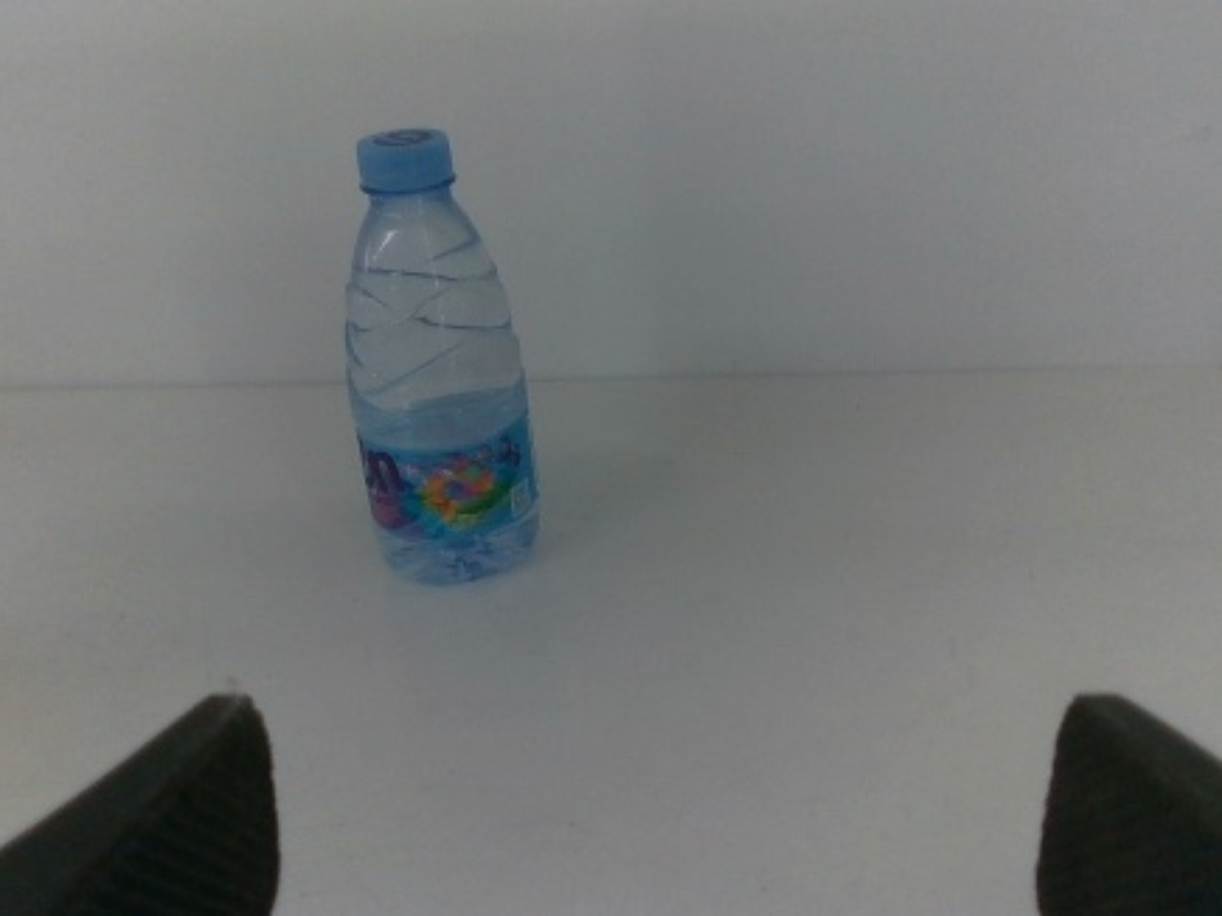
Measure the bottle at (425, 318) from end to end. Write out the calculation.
True size ≈ 16.6 cm
Edge pixels: (394, 130), (469, 579)
Size in the image = √((469 - 394)² + (579 - 130)²) = 455 px
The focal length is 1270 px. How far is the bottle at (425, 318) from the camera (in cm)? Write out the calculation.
Depth = focal length × true size / size in the image = 1270 × 16.6 / 455 = 46.3 cm
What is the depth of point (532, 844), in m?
0.358
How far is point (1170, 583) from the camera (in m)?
0.458
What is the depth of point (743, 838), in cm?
35.5
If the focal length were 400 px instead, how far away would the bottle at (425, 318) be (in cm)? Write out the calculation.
Depth = focal length × true size / size in the image = 400 × 16.6 / 455 = 14.6 cm
